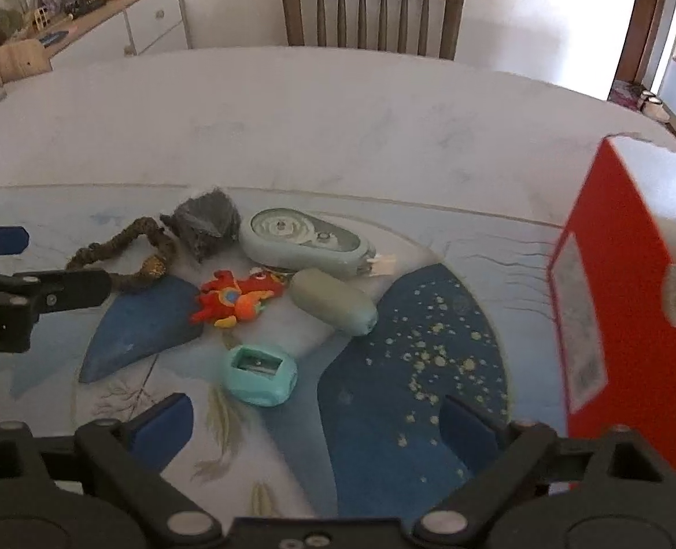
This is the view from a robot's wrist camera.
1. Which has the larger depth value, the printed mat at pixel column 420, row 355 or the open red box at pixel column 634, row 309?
The printed mat
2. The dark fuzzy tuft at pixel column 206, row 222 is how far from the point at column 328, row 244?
7.9 centimeters
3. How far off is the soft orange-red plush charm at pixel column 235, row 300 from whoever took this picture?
23.7 centimeters
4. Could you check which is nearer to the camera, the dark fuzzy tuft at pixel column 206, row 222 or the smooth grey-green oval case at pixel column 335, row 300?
The smooth grey-green oval case
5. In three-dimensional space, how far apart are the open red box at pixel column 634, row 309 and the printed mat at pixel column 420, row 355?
11.7 centimeters
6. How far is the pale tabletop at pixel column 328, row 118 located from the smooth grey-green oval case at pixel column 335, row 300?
22.4 centimeters
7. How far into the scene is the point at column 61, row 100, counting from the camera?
47.0 centimeters
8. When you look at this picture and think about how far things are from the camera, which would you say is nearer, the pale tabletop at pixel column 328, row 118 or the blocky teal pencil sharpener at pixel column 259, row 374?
The blocky teal pencil sharpener
